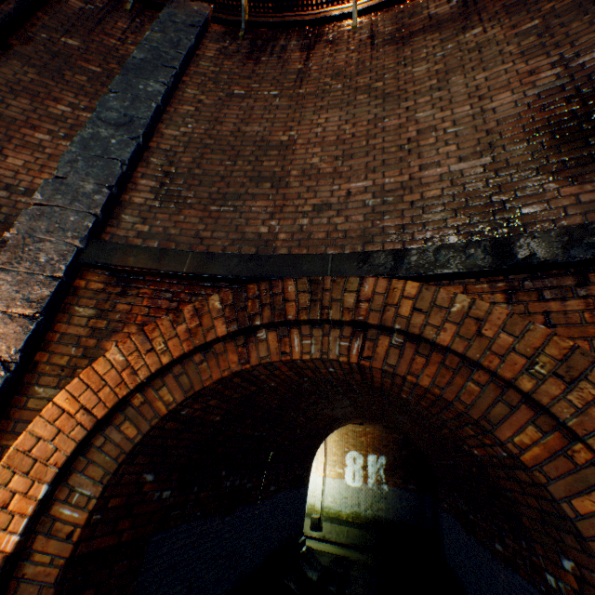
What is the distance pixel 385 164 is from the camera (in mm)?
3152

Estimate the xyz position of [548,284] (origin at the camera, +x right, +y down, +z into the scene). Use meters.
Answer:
(1.72, -0.09, 2.04)

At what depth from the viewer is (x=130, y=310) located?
280 centimetres

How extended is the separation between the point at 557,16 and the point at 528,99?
1.19 metres

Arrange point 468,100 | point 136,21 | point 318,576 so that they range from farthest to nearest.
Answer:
point 318,576
point 136,21
point 468,100

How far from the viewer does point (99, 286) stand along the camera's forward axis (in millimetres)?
2900

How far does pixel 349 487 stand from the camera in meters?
14.7

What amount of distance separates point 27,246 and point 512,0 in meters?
5.96

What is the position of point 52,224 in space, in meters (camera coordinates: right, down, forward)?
(-2.40, -0.72, 2.92)

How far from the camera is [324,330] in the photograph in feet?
8.14

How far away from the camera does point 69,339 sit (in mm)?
2658

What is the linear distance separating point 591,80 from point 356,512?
16.8 metres

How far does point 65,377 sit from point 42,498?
0.87 metres

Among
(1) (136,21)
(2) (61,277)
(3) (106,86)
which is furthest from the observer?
(1) (136,21)

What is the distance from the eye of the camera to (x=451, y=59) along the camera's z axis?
3553 mm

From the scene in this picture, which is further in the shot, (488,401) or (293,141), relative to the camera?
(293,141)

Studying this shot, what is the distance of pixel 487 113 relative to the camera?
2.95m

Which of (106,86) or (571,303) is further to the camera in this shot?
(106,86)

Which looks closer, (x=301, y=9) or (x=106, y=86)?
(x=106, y=86)

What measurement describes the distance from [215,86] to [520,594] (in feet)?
27.6

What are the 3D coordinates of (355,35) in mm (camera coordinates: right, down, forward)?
(898, -4045, 4598)

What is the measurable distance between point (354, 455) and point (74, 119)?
1629 centimetres

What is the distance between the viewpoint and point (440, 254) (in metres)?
2.35
